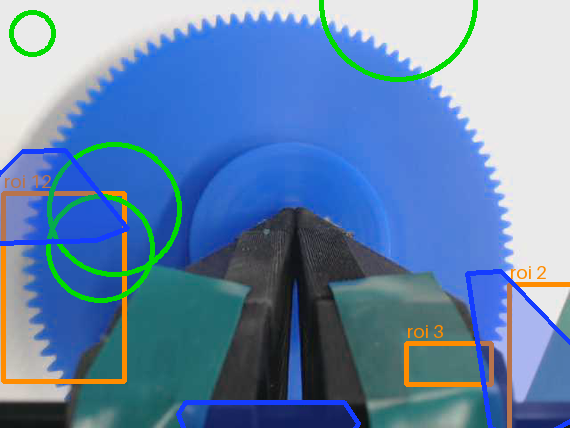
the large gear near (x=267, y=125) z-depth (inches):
6.4
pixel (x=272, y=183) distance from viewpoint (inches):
6.4
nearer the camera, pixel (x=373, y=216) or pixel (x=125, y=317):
pixel (x=125, y=317)
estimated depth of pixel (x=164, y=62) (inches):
5.5
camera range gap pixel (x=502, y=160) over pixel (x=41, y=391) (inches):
1.1
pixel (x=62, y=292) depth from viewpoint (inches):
6.1
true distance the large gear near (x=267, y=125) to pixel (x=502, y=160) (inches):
2.9
